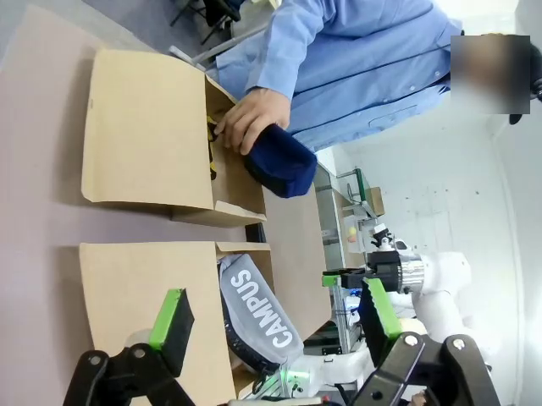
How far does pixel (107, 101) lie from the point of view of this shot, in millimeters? 346 millimeters
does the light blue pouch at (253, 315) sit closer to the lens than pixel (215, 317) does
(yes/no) no
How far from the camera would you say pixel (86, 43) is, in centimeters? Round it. 35 centimeters
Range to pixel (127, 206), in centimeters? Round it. 40 centimeters
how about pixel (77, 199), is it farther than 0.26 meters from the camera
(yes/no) yes
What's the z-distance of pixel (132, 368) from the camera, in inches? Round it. 3 inches
